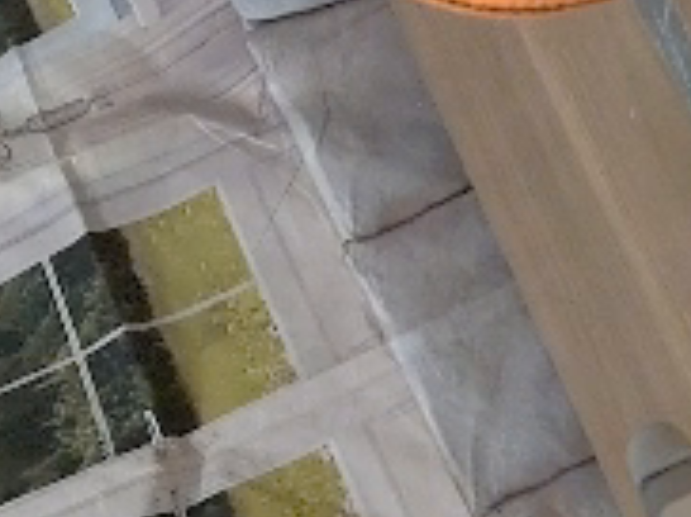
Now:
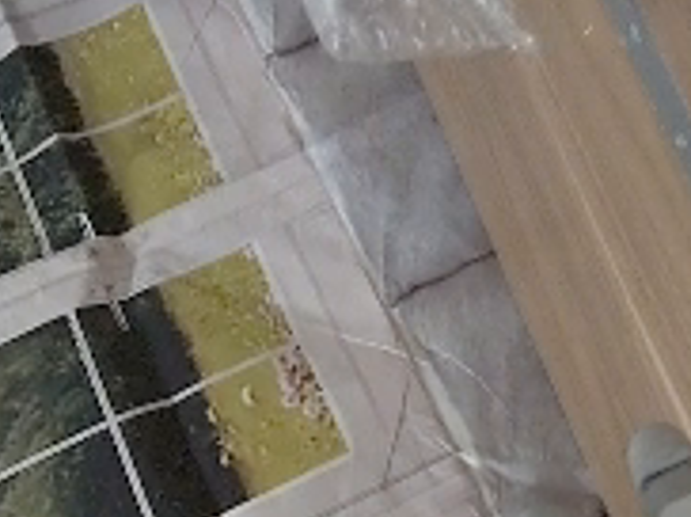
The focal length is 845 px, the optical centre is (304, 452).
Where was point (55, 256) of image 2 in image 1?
[119, 459]
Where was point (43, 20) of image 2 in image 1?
[113, 205]
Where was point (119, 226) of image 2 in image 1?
[187, 424]
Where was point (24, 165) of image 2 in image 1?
[89, 357]
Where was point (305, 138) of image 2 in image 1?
[386, 330]
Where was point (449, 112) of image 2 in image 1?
[547, 312]
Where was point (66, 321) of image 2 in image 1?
out of view
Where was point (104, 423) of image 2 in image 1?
out of view
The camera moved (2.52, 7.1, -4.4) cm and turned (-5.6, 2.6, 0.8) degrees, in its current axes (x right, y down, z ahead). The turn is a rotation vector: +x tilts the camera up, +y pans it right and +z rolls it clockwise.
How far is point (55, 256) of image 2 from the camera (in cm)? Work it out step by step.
Match in image 1: (119, 459)
Lens distortion: small, but non-square pixels can throw off triangulation
Depth by eye ≈ 54.0 cm
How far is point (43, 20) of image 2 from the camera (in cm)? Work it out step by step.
Match in image 1: (113, 205)
Lens distortion: small, but non-square pixels can throw off triangulation
Depth by eye ≈ 59.5 cm
